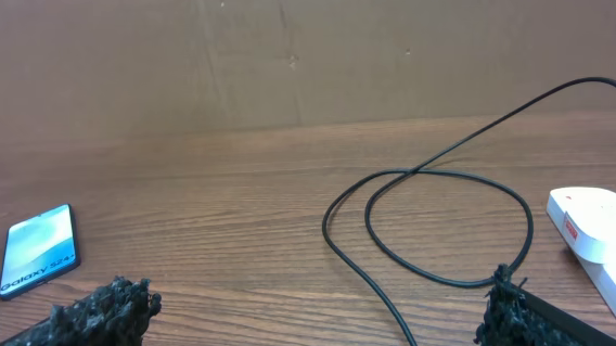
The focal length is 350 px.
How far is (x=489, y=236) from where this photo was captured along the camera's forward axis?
1.123 feet

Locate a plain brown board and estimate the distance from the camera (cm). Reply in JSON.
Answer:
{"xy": [300, 51], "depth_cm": 58.7}

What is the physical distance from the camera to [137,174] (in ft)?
1.927

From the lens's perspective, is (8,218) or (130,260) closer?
(130,260)

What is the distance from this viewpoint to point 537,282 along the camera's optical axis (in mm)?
289

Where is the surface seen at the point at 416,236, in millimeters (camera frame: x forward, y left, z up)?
(358, -112, -66)

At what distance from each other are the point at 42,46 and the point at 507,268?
2.752ft

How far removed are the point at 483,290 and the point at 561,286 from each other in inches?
2.46

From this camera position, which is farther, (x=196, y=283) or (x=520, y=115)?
(x=520, y=115)

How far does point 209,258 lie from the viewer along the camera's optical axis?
38.1 cm

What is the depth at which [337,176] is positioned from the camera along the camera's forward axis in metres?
0.482

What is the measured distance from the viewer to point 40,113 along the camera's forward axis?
76.5 cm

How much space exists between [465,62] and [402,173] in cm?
22.8

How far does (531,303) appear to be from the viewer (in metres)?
0.076

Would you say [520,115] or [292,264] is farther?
[520,115]

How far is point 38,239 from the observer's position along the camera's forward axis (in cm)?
44.8

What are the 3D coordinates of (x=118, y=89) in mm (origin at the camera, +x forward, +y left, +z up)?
(692, 367, 163)

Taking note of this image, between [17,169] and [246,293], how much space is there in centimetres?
62.8
